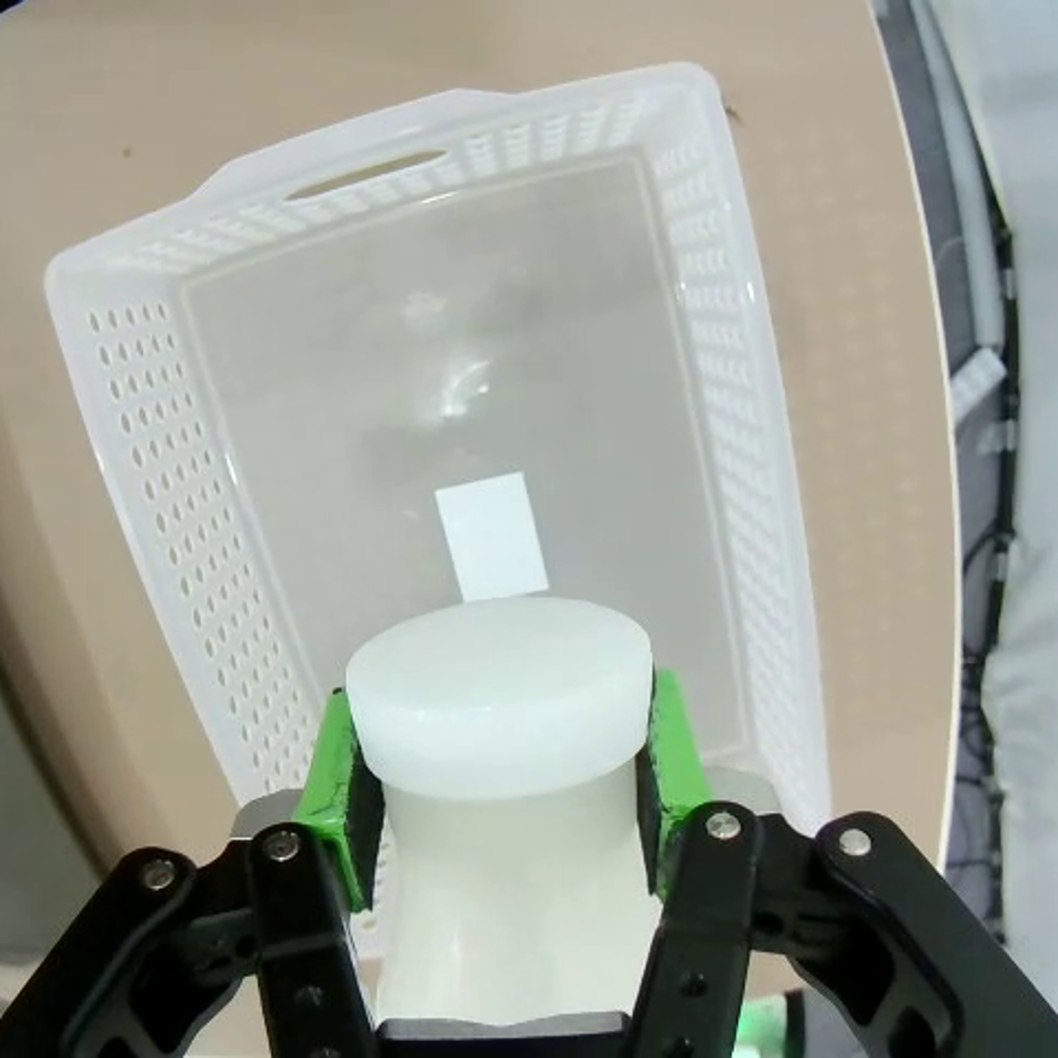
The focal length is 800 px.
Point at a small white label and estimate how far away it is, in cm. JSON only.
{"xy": [492, 536], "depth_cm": 32.2}
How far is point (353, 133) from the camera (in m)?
0.206
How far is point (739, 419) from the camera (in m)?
0.259
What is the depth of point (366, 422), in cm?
30.8
